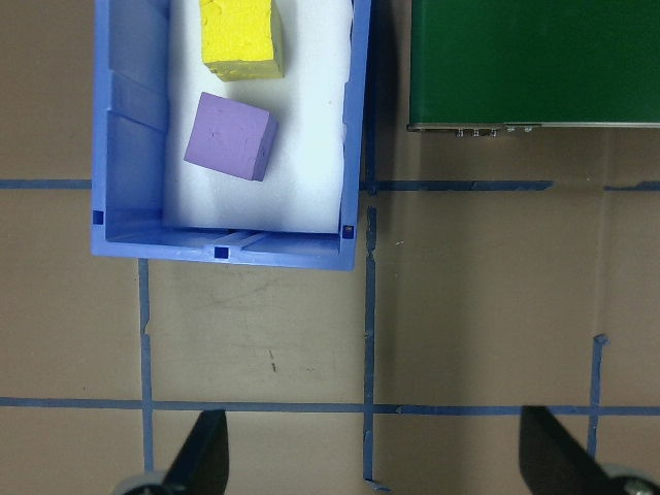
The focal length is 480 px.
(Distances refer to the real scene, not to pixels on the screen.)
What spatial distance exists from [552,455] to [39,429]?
1.936ft

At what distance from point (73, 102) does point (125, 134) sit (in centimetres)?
15.5

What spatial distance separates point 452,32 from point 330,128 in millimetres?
135

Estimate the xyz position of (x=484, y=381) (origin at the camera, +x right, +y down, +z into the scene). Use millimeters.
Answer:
(160, 142, 509)

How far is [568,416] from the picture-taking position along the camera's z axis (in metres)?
0.51

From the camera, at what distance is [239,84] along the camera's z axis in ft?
1.50

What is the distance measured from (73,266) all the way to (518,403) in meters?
0.50

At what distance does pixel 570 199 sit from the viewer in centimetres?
48.5

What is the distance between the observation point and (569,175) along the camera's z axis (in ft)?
1.58

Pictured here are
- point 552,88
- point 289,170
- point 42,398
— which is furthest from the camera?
point 42,398

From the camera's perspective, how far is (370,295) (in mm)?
504

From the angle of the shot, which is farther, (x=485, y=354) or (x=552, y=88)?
(x=485, y=354)

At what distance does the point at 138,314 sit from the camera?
0.52 m

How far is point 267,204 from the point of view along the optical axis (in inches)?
18.43

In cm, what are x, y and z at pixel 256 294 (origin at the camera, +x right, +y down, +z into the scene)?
(-8.3, 4.9, 50.9)

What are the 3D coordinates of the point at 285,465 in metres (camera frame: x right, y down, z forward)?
(-0.054, 0.241, 0.529)

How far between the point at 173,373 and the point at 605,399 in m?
0.47

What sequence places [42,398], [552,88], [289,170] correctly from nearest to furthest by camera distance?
[552,88] < [289,170] < [42,398]

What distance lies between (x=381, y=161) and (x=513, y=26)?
0.17 m

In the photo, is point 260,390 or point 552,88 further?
point 260,390

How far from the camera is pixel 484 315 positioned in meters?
0.50

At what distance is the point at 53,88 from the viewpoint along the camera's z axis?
1.626 feet

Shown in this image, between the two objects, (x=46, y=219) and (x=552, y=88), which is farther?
(x=46, y=219)
